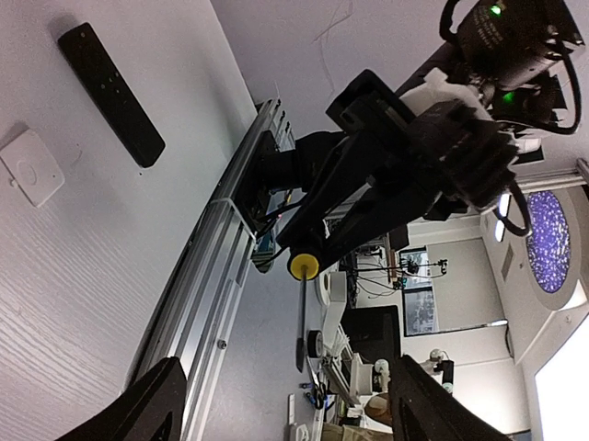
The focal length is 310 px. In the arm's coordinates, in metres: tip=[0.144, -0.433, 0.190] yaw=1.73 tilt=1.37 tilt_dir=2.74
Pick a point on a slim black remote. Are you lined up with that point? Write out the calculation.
Slim black remote: at (80, 45)
Going straight down, the gripper lands at: (31, 343)
Error right in the image ≈ -0.072 m (as if seen from straight overhead; perspective puts the point's pixel right of the landing spot)
Error up in the image ≈ 0.219 m
Image right, in the arm's axes = (cos(yaw), sin(yaw)) = (cos(1.73), sin(1.73)) = (-0.159, 0.987)
Image up, in the arm's axes = (-sin(yaw), cos(yaw)) = (-0.987, -0.159)
Move = error right × image right + error up × image up = -0.072 × (-0.159, 0.987) + 0.219 × (-0.987, -0.159) = (-0.205, -0.106) m
Goal = tip + move = (0.144, -0.433) + (-0.205, -0.106) = (-0.061, -0.539) m
Distance to move = √((-0.205)² + (-0.106)²) = 0.231 m
Lined up (within 0.02 m)? 0.231 ≥ 0.02, so no
